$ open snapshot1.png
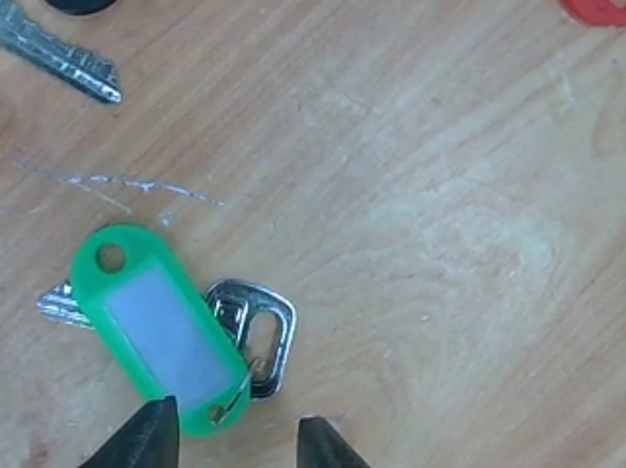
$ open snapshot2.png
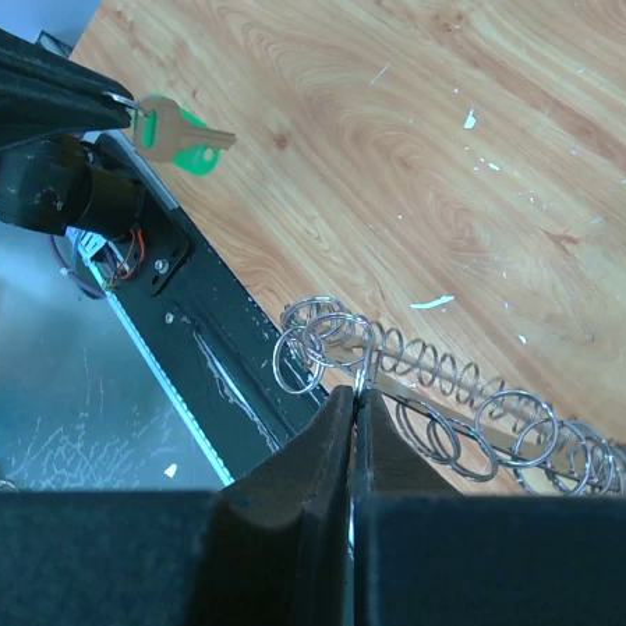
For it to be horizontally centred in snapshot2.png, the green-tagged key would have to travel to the right.
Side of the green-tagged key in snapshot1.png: left.
